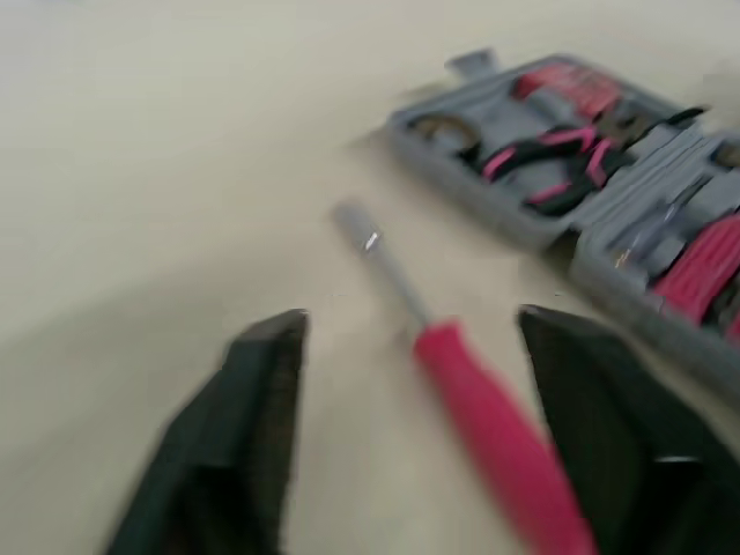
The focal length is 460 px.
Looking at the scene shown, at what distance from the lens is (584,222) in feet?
0.694

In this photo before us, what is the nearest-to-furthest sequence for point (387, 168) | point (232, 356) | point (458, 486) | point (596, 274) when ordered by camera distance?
point (232, 356)
point (458, 486)
point (596, 274)
point (387, 168)

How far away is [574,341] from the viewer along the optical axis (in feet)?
0.256

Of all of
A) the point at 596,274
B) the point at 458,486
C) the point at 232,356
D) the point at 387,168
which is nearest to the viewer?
the point at 232,356

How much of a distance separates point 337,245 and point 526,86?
0.198 m

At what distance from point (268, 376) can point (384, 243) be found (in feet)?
0.462

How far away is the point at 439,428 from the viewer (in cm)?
14.8

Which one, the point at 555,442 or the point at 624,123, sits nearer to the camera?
the point at 555,442

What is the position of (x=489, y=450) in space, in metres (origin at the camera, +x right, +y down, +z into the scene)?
(0.036, 0.053, 0.139)

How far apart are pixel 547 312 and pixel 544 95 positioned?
10.02 inches

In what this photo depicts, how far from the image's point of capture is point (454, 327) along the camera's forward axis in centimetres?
17.0

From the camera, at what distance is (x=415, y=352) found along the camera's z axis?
16.7 centimetres

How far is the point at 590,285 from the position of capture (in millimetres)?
201

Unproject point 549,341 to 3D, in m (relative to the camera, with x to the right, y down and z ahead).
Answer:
(0.034, 0.012, 0.088)

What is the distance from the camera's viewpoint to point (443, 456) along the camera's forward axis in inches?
5.60

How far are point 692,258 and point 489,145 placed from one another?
0.372ft

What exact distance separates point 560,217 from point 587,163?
0.057 metres

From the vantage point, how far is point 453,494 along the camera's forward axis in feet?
0.443

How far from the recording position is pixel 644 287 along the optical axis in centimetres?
18.6

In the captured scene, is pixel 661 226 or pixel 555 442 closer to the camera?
pixel 555 442

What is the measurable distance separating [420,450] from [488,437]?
0.022 meters

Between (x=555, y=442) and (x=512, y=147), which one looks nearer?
(x=555, y=442)

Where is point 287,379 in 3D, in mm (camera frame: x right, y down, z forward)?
(-15, 17, 78)
